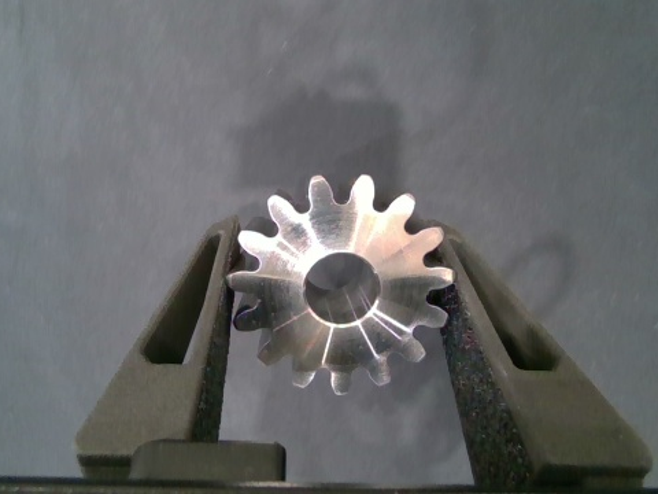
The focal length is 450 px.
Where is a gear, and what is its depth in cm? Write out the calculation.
Position in the image: (303, 286)
Endpoints: (269, 201), (408, 359)
Apparent size = √((408 − 269)² + (359 − 201)²) = 210 px
Real size ≈ 4.7 cm
Distance from the camera = focal length × real size ÷ apparent size = 450 × 4.7 ÷ 210 = 10.1 cm
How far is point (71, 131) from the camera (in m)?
0.163
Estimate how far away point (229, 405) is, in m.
0.189
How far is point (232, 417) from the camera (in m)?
0.190
